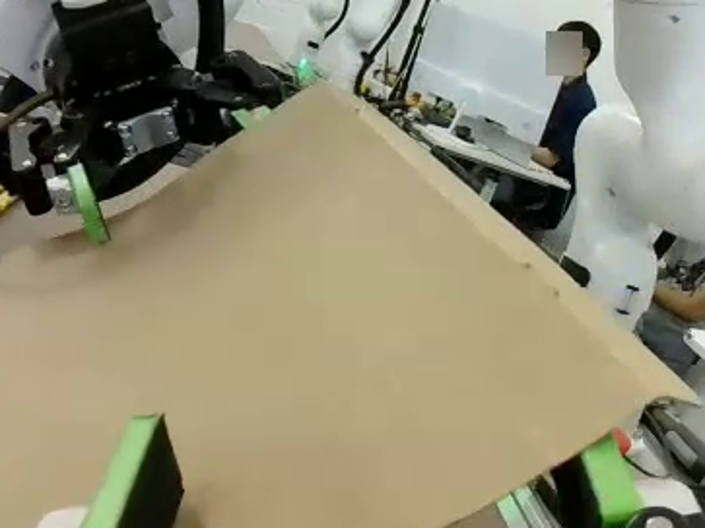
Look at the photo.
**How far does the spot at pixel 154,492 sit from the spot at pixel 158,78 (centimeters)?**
29.5 cm

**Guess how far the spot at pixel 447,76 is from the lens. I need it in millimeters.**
2562 mm

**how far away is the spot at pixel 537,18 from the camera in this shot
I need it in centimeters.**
365.2 cm

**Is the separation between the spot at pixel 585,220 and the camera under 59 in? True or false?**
True

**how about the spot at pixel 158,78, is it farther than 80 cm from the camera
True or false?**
False

